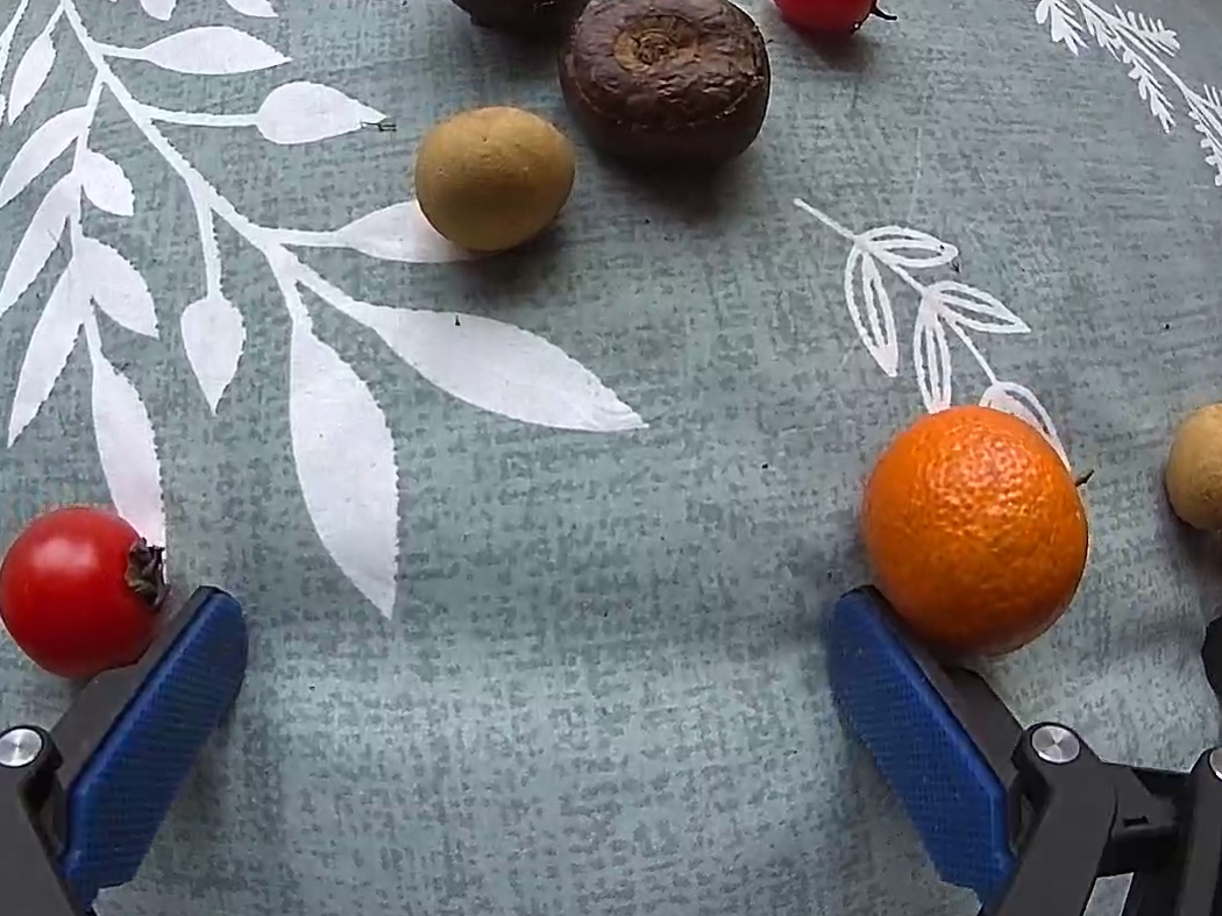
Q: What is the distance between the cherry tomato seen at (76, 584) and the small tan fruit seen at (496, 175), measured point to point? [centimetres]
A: roughly 9.4 cm
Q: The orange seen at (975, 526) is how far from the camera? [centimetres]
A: roughly 8.3 cm
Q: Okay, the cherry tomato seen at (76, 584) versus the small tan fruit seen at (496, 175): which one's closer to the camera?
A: the cherry tomato
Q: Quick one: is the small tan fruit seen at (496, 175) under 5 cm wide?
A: yes
